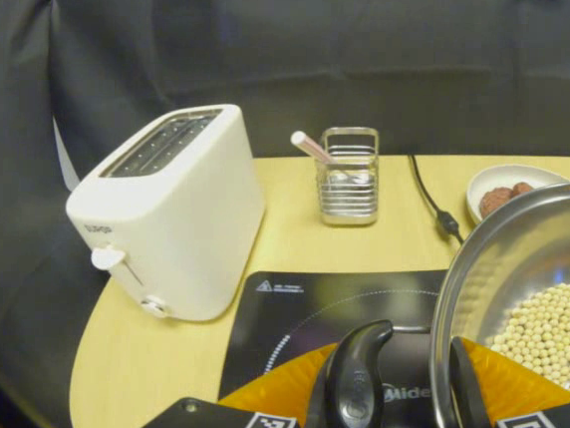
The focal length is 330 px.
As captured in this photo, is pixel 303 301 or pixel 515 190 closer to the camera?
pixel 303 301

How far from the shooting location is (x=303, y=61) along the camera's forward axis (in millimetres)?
484

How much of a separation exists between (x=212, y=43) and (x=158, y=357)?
1.735 feet

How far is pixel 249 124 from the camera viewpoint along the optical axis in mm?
584

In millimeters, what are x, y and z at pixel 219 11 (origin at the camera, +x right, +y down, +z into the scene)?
(-149, -372, 439)

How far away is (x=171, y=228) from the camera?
0.844 ft

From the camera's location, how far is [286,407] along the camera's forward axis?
0.294 ft

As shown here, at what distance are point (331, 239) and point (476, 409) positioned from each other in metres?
0.346

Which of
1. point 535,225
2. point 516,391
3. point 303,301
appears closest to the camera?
point 516,391

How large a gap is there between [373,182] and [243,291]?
22.5cm

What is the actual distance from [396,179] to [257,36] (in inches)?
14.44

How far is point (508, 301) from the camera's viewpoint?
17.0cm

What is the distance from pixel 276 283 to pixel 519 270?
8.32 inches

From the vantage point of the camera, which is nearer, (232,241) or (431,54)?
(232,241)

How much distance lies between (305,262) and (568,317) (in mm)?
293

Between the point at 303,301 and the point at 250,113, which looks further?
the point at 250,113

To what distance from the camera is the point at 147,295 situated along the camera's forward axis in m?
0.299

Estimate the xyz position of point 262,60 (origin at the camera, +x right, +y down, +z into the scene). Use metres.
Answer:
(-0.058, -0.290, 0.493)

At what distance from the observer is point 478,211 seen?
1.263 feet

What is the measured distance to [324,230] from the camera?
430 mm

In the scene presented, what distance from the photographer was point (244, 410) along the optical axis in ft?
0.271

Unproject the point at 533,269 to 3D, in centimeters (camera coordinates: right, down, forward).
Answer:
(17.0, 5.0, 17.1)

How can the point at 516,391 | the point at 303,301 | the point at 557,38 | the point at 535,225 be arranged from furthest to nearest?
the point at 557,38 > the point at 303,301 > the point at 535,225 > the point at 516,391
